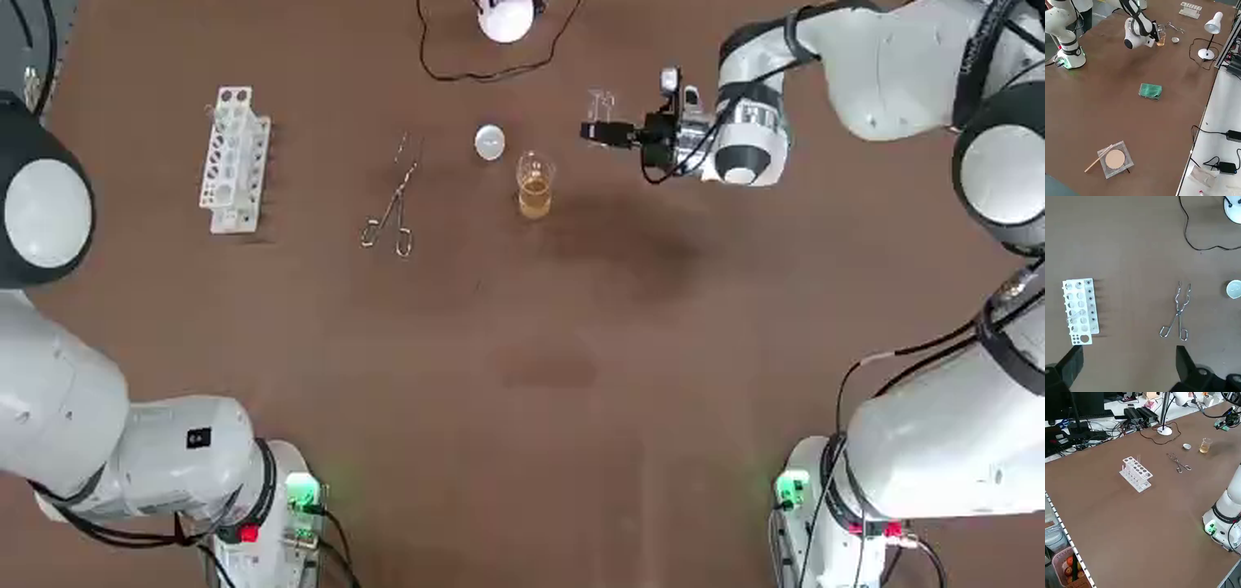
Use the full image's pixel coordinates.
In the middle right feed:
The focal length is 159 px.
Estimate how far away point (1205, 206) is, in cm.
54.6
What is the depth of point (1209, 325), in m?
0.622
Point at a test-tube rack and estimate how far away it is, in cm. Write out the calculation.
Location: (1079, 312)
Edge pixels: (1077, 279), (1085, 344)
Span in the image = √((1085 − 1077)² + (344 − 279)²) = 65 px
True span ≈ 22.2 cm
Distance from the camera = focal length × true span ÷ span in the image = 159 × 22.2 ÷ 65 = 54.3 cm
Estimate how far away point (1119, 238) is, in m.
0.570
